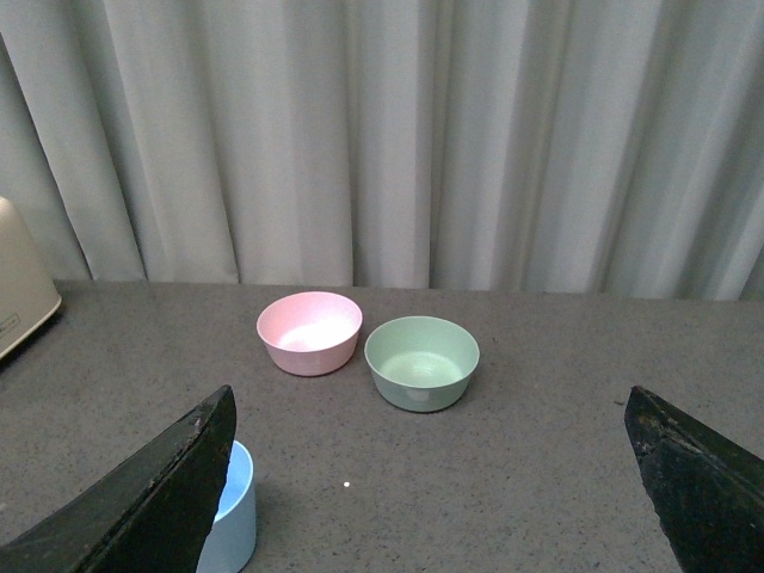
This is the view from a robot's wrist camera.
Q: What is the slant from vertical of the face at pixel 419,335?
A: 23°.
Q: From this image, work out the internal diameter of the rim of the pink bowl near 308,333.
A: 11 centimetres.
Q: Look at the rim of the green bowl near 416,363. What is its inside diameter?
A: 11 centimetres.
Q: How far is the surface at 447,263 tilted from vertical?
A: 1°.
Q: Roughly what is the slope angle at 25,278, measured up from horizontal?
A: 89°.
